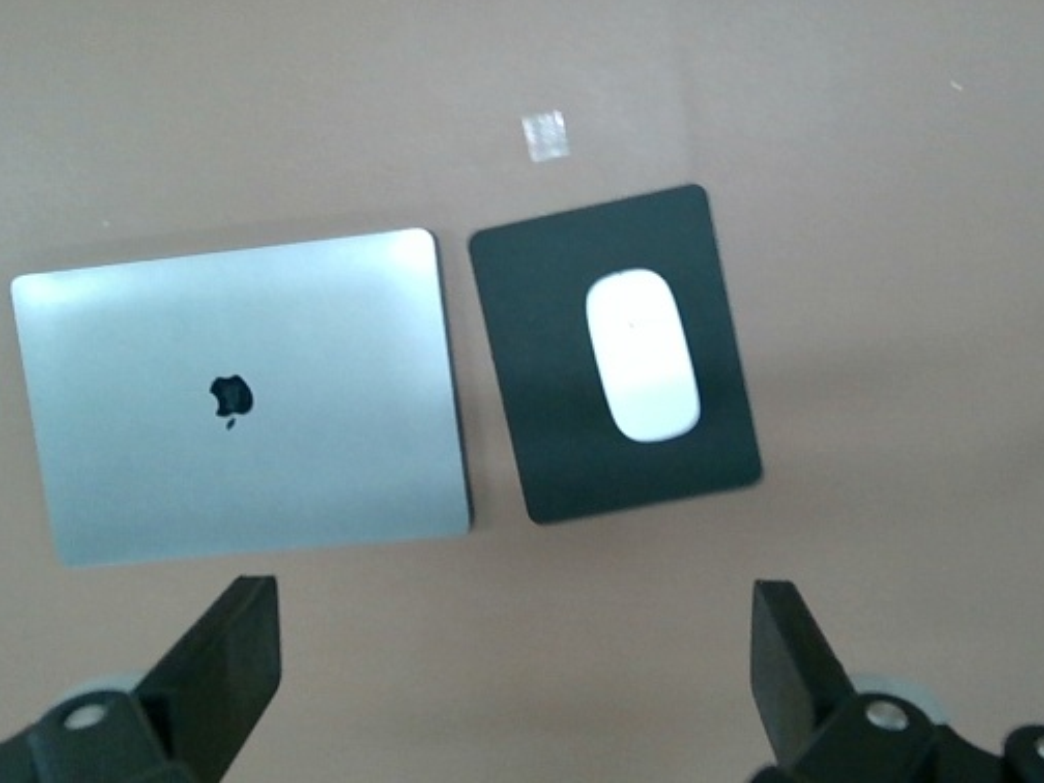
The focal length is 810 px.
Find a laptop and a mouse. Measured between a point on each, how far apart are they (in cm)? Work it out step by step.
Laptop: at (241, 390), depth ≈ 55.1 cm
Mouse: at (645, 357), depth ≈ 53.8 cm
Difference across the image ≈ 27.8 cm
Depth difference = 55.1 − 53.8 = 1.3 cm
Straight-line distance = √(difference across the image² + depth difference²) = √(27.8² + 1.3²) = 27.8 cm
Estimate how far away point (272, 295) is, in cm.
54.4
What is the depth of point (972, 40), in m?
0.506
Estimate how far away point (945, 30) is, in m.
0.506
